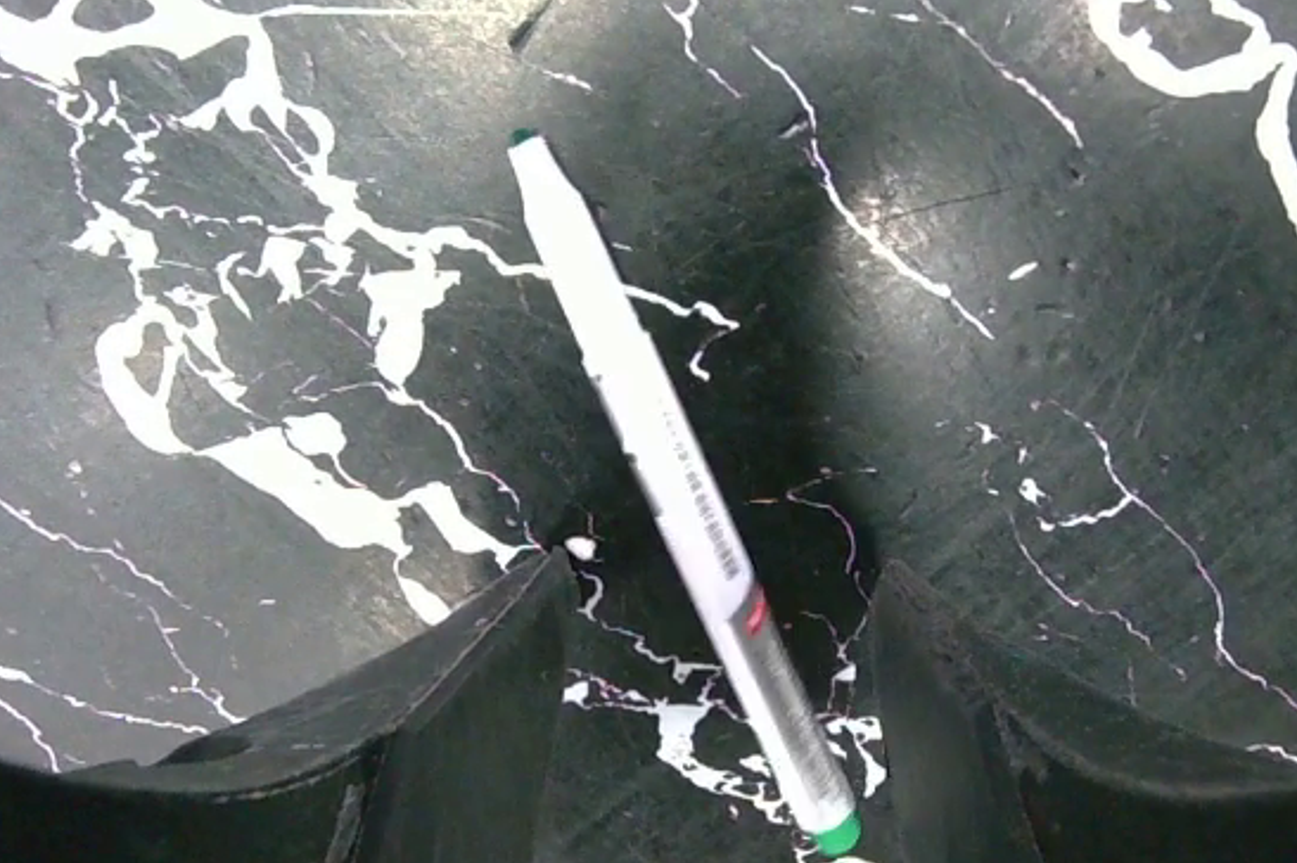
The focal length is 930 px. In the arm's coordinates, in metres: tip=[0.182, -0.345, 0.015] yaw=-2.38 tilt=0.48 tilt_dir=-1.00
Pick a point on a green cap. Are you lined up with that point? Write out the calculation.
Green cap: pixel (840, 840)
Spot straight below the gripper: (714, 574)
Offset right in the image ≈ 0.023 m
Offset up in the image ≈ -0.058 m
Image right, in the arm's axes = (cos(yaw), sin(yaw)) = (cos(-2.38), sin(-2.38)) = (-0.724, -0.690)
Image up, in the arm's axes = (-sin(yaw), cos(yaw)) = (0.690, -0.724)
Move = offset right * image right + offset up * image up = 0.023 * (-0.724, -0.690) + (-0.058) * (0.690, -0.724) = (-0.057, 0.026) m
Target = tip + move = (0.182, -0.345) + (-0.057, 0.026) = (0.125, -0.319) m
Distance to move = sqrt((-0.057)^2 + 0.026^2) = 0.063 m
Lined up (within 0.02 m)? 0.063 >= 0.02, so no
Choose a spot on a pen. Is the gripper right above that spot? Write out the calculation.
Pen: pixel (624, 366)
Spot straight below the gripper: (714, 574)
Offset right in the image ≈ -0.013 m
Offset up in the image ≈ 0.034 m
Image right, in the arm's axes = (cos(yaw), sin(yaw)) = (cos(-2.38), sin(-2.38)) = (-0.724, -0.690)
Image up, in the arm's axes = (-sin(yaw), cos(yaw)) = (0.690, -0.724)
Move = offset right * image right + offset up * image up = -0.013 * (-0.724, -0.690) + 0.034 * (0.690, -0.724) = (0.033, -0.016) m
Target = tip + move = (0.182, -0.345) + (0.033, -0.016) = (0.215, -0.361) m
Distance to move = sqrt(0.033^2 + (-0.016)^2) = 0.037 m
Lined up (within 0.02 m)? 0.037 >= 0.02, so no
